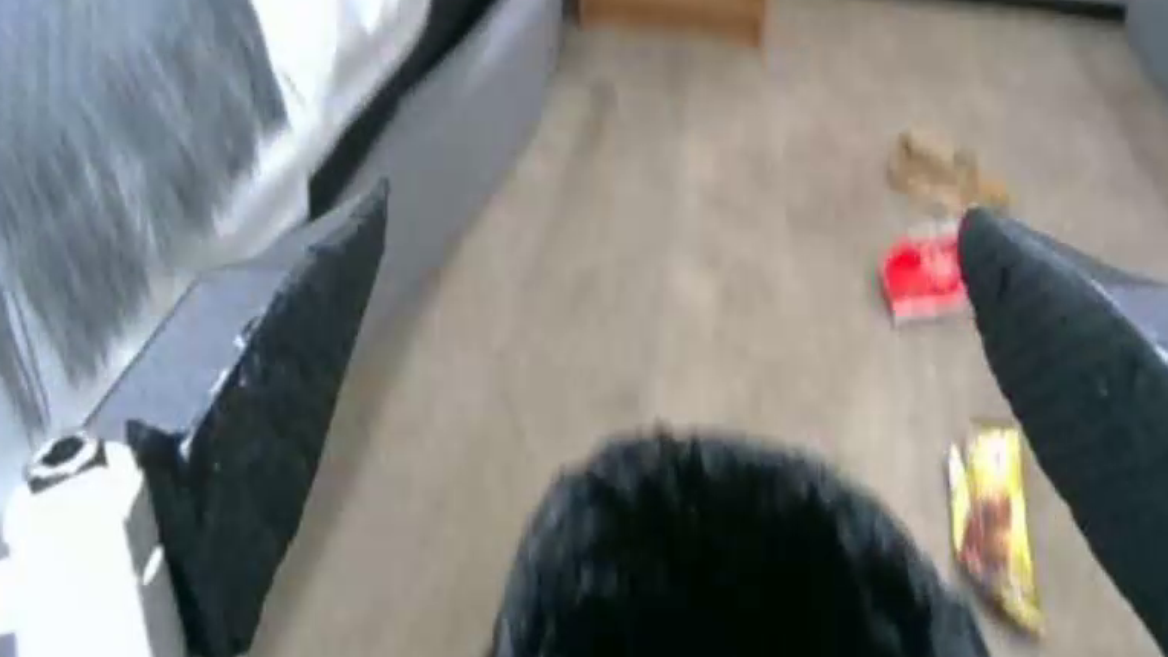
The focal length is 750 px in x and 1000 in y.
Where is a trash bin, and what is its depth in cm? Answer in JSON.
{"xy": [730, 582], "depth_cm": 50.8}
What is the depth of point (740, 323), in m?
0.986
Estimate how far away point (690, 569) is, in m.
0.500
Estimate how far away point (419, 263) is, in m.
0.982
